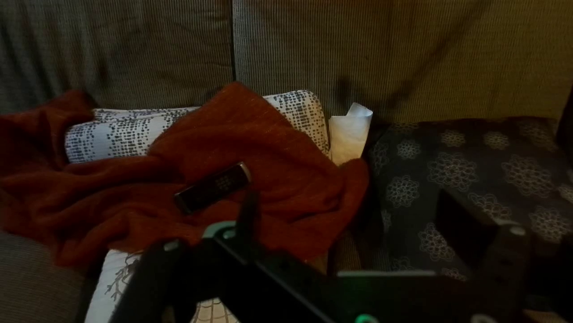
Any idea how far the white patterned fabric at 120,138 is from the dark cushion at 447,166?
693 mm

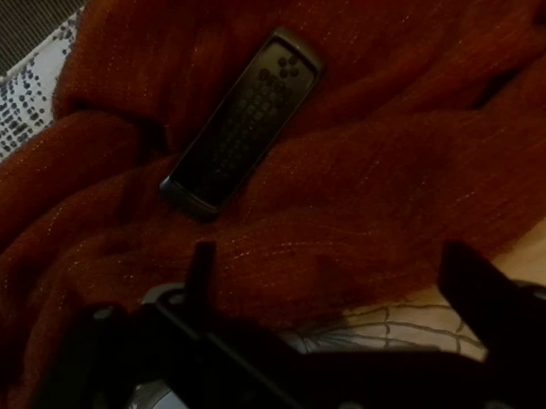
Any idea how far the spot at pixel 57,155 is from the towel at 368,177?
229 mm

